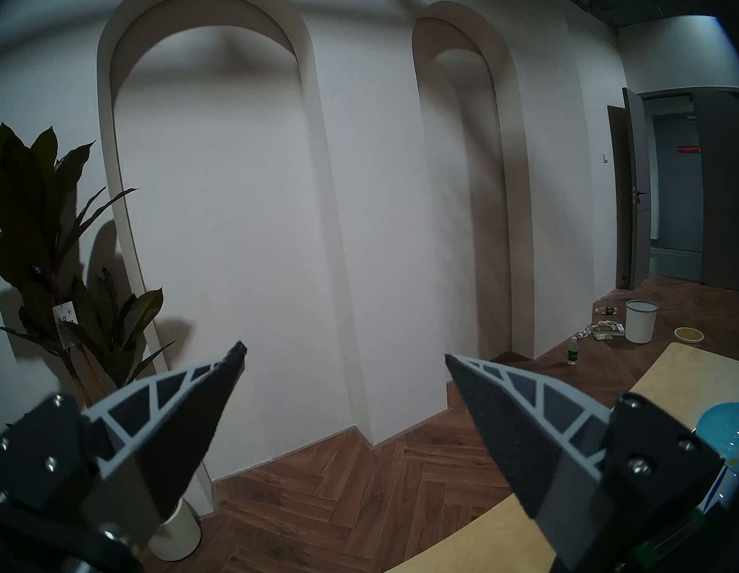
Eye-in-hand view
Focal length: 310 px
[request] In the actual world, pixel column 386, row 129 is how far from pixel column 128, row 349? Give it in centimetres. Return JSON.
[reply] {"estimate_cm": 132}
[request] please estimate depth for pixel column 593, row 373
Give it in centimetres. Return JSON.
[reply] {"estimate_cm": 182}
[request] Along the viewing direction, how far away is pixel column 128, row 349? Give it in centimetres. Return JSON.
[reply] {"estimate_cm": 91}
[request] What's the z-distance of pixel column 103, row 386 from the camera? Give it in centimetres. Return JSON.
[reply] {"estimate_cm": 85}
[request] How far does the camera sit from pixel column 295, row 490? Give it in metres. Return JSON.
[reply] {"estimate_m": 1.31}
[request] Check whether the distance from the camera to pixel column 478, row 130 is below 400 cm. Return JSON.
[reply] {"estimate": true}
